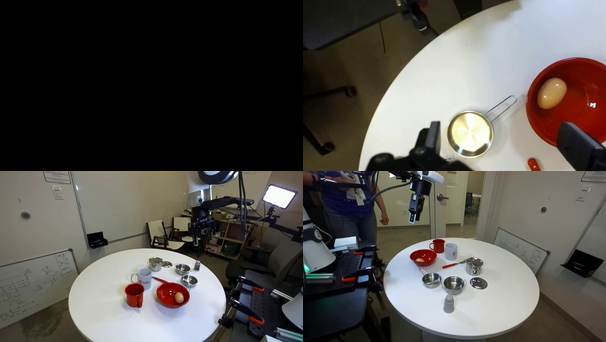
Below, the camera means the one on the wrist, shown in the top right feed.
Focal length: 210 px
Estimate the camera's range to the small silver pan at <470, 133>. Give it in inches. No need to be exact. 19 inches
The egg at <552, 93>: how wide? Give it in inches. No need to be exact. 2 inches
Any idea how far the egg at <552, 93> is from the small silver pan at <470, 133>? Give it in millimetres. 186 millimetres
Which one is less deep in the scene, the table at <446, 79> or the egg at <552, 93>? The egg
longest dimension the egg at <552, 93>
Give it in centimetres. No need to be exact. 7 centimetres
